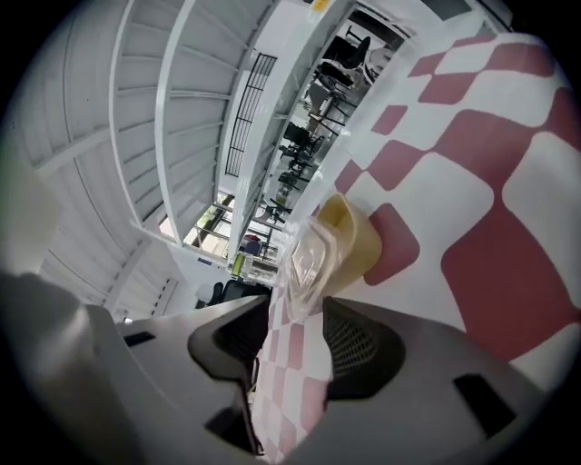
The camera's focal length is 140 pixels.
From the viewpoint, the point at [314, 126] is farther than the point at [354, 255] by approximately 376.6 centimeters.
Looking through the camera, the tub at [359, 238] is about 11.4 centimeters away.
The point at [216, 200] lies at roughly 125.0 centimeters from the camera.
